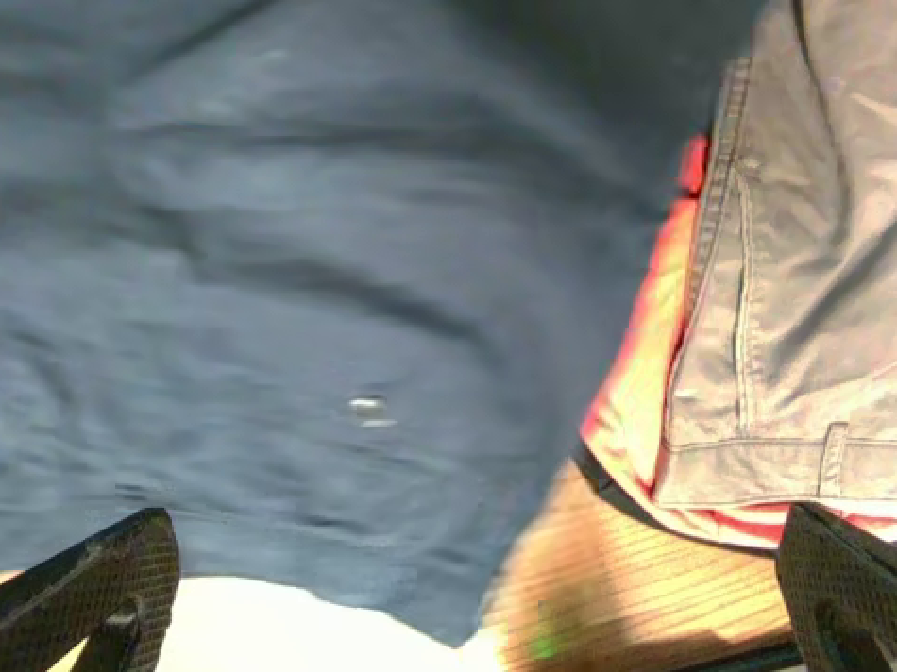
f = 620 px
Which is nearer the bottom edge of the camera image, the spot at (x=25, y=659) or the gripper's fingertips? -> The spot at (x=25, y=659) is nearer the bottom of the camera image than the gripper's fingertips.
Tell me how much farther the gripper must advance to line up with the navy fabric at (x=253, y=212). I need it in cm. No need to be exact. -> Still 22 cm.
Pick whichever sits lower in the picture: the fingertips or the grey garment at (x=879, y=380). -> The fingertips are lower in the picture.
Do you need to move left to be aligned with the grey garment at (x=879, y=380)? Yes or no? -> No
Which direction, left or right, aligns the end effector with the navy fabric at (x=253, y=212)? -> For the navy fabric at (x=253, y=212), it's left.
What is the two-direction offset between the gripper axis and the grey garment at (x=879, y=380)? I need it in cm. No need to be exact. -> Move the gripper 21 cm right and 8 cm down.
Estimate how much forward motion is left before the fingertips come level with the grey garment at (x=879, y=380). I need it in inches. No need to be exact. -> About 8 in, forward only.
